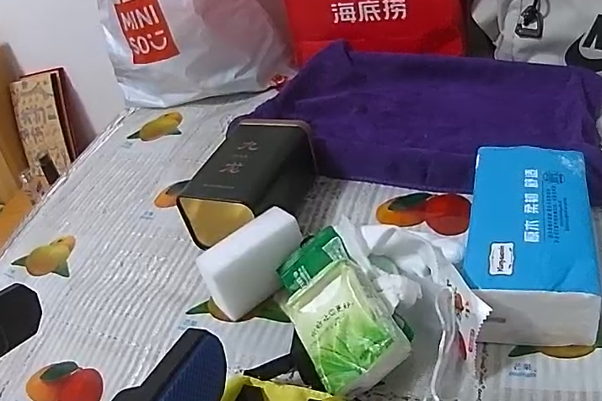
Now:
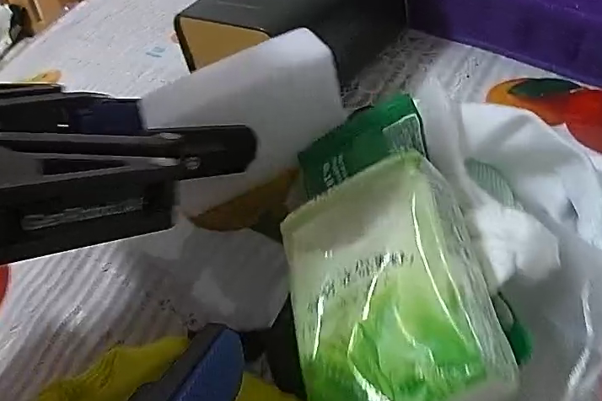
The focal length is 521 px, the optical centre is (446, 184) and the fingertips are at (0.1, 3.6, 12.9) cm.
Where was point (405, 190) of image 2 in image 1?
[342, 276]
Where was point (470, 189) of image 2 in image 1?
[372, 269]
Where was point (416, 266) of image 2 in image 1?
[355, 306]
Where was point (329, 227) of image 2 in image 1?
[309, 300]
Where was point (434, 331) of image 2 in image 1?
[369, 331]
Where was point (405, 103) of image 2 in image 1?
[331, 231]
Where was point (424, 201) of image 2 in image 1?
[352, 278]
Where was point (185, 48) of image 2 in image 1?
[185, 218]
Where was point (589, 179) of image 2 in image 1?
[431, 253]
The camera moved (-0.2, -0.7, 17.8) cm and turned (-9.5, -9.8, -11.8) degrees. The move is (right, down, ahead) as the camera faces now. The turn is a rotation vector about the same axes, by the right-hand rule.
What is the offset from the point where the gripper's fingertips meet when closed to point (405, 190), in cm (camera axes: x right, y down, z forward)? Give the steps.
In image 1: (342, 276)
Lens distortion: too large to triangulate
Estimated depth ≈ 14.7 cm
Right of the camera = (x - centre x) × depth / focal length = (405 - 446) × 14.7 / 521 = -1.2 cm
Down from the camera = (y - centre y) × depth / focal length = (190 - 184) × 14.7 / 521 = 0.2 cm
Offset = (right, down, depth) - fingertips = (-1.2, 0.2, 14.7) - (0.1, 3.6, 12.9) = (-1.3, -3.4, 1.8) cm
Between the fingers? no
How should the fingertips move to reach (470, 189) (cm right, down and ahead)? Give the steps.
In image 1: (372, 269)
Lens distortion: too large to triangulate
Estimated depth ≈ 17.0 cm
Right of the camera = (x - centre x) × depth / focal length = (470 - 446) × 17.0 / 521 = 0.8 cm
Down from the camera = (y - centre y) × depth / focal length = (189 - 184) × 17.0 / 521 = 0.2 cm
Offset = (right, down, depth) - fingertips = (0.8, 0.2, 17.0) - (0.1, 3.6, 12.9) = (0.7, -3.4, 4.1) cm
Between the fingers? no
